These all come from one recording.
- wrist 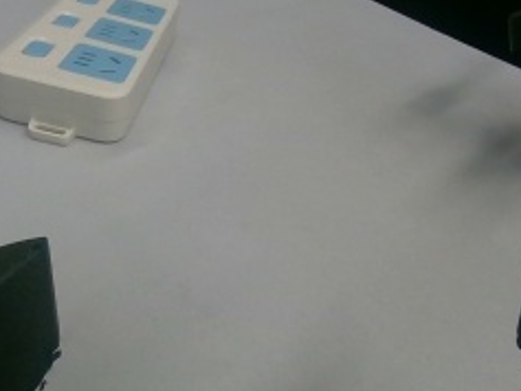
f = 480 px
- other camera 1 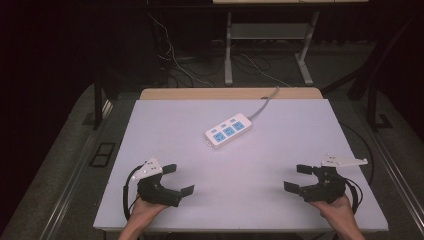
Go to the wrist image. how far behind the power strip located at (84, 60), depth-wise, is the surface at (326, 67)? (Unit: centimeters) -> 15 centimeters
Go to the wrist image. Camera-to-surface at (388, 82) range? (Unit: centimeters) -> 42 centimeters
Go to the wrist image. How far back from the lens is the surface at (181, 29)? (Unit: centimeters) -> 39 centimeters
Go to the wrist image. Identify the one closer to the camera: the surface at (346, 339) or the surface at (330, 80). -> the surface at (346, 339)
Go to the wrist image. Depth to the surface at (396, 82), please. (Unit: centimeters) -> 42 centimeters
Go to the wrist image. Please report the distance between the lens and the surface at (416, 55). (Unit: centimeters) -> 48 centimeters
